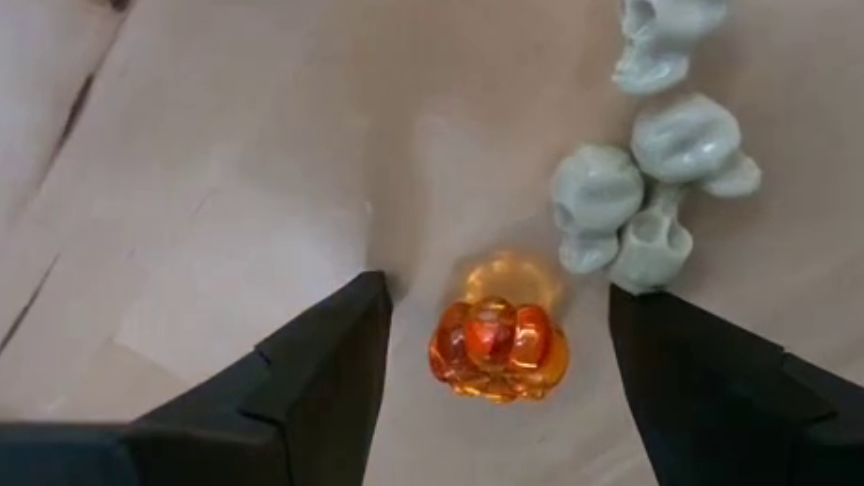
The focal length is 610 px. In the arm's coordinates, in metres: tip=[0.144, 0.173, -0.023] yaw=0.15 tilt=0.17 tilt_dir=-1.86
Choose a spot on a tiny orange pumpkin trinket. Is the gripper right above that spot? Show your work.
Tiny orange pumpkin trinket: at (499, 345)
Where the gripper would land: (511, 305)
Error right in the image ≈ -0.002 m
Error up in the image ≈ 0.001 m
Image right, in the arm's axes = (cos(yaw), sin(yaw)) = (cos(0.15), sin(0.15)) = (0.989, 0.149)
Image up, in the arm's axes = (-sin(yaw), cos(yaw)) = (-0.149, 0.989)
Move = error right × image right + error up × image up = -0.002 × (0.989, 0.149) + 0.001 × (-0.149, 0.989) = (-0.002, 0.001) m
New position = tip + move = (0.144, 0.173) + (-0.002, 0.001) = (0.142, 0.174) m
Distance to move = √((-0.002)² + 0.001²) = 0.002 m
Lined up (within 0.02 m)? 0.002 < 0.02, so yes
